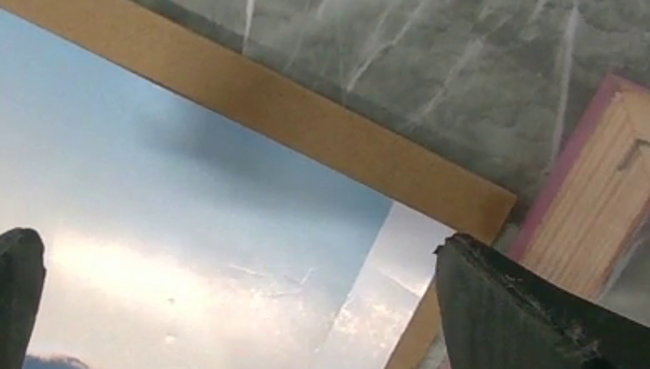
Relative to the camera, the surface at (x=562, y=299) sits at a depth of 4 in.
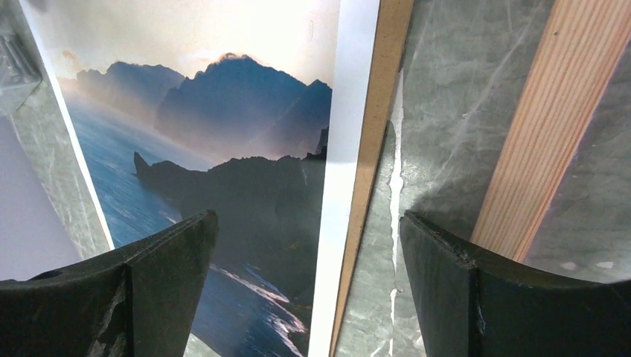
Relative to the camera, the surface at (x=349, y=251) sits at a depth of 7 in.
